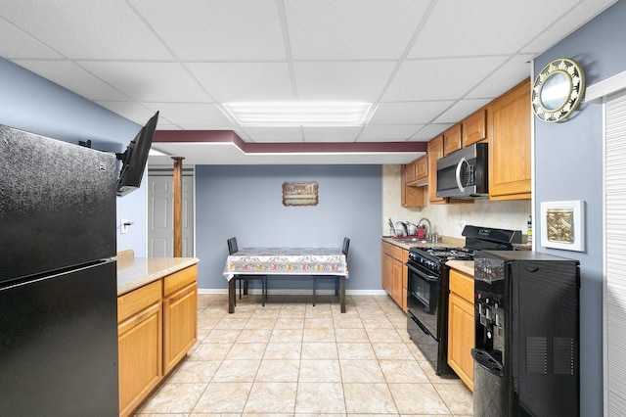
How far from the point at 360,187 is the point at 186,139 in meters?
2.83

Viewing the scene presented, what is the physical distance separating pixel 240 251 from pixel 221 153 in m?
1.58

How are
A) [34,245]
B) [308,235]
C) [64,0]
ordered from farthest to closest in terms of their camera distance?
1. [308,235]
2. [64,0]
3. [34,245]

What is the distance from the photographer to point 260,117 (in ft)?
10.0

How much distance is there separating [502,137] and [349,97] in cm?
122

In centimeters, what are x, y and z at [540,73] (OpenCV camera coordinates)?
(133, -79, 175)

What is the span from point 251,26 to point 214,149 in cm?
241

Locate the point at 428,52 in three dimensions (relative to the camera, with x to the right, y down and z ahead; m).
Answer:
(0.67, -0.90, 1.73)

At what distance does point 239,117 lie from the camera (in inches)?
120

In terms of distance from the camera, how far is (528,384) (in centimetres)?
151

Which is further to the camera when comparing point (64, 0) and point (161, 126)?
point (161, 126)

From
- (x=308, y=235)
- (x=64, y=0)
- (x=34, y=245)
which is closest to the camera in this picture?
(x=34, y=245)

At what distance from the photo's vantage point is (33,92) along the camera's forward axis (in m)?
1.99

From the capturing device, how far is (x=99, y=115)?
8.54 feet

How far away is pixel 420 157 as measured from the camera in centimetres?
425

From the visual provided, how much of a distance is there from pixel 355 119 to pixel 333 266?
77.5 inches

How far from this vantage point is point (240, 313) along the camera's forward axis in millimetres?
4086

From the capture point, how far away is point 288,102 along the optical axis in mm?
2559

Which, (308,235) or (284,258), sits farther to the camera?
(308,235)

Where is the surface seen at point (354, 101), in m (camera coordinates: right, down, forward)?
(0.35, -0.89, 2.49)

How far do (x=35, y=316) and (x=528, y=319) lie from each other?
6.90 ft

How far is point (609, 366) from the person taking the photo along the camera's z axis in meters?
1.36

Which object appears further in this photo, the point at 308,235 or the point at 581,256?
the point at 308,235
